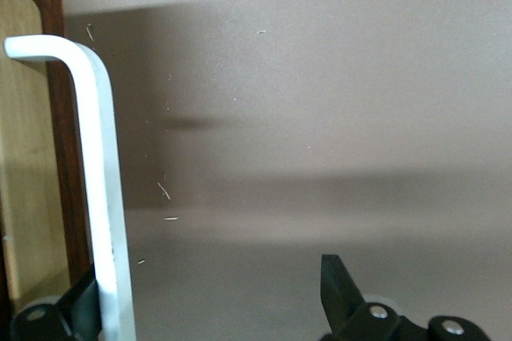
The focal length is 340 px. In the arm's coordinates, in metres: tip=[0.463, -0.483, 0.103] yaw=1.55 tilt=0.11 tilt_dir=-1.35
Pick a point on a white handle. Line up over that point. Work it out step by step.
White handle: pixel (94, 98)
Going straight down, the gripper lands at: (244, 194)
Error right in the picture ~ -0.036 m
Error up in the picture ~ 0.079 m
Picture right, in the arm's axes = (cos(yaw), sin(yaw)) = (cos(1.55), sin(1.55)) = (0.021, 1.000)
Picture up, in the arm's axes = (-sin(yaw), cos(yaw)) = (-1.000, 0.021)
Move = error right * picture right + error up * picture up = -0.036 * (0.021, 1.000) + 0.079 * (-1.000, 0.021) = (-0.080, -0.034) m
Target = tip + move = (0.463, -0.483) + (-0.080, -0.034) = (0.383, -0.517) m
Distance to move = sqrt((-0.080)**2 + (-0.034)**2) = 0.087 m
Lined up already (within 0.02 m)? 0.087 >= 0.02, so no
